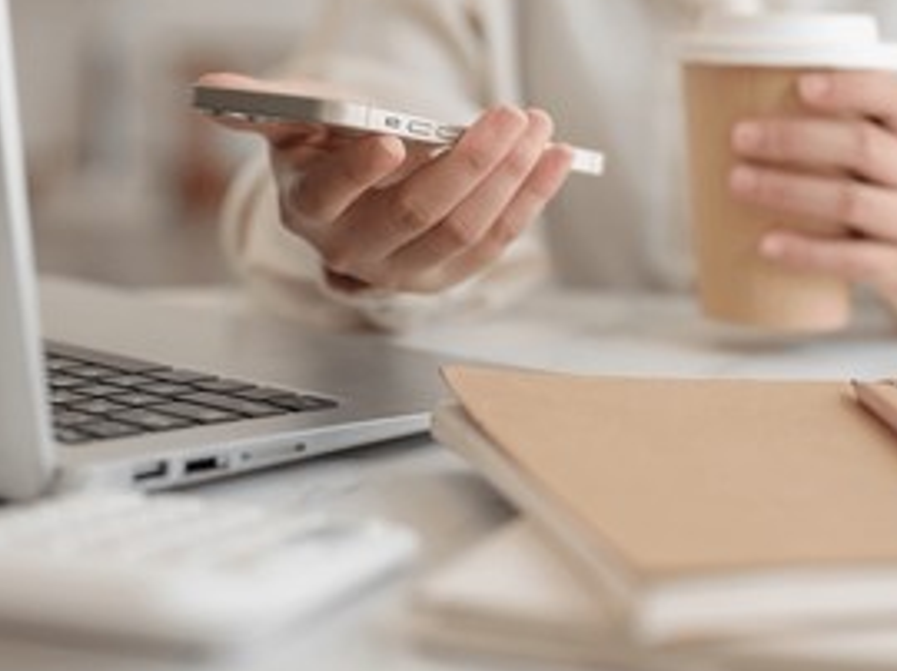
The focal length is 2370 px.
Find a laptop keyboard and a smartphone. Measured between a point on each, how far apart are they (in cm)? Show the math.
Laptop keyboard: at (151, 396), depth ≈ 75.5 cm
Smartphone: at (343, 117), depth ≈ 75.2 cm
Difference across the image ≈ 10.8 cm
Depth difference = 75.5 − 75.2 = 0.3 cm
Distance = √(difference across the image² + depth difference²) = √(10.8² + 0.3²) = 10.8 cm
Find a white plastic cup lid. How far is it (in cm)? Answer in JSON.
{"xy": [792, 41], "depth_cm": 90.3}
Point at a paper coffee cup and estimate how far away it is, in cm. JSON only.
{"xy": [712, 114], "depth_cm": 93.9}
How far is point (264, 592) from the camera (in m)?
0.575
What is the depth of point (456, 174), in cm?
85.8
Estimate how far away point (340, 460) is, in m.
0.742
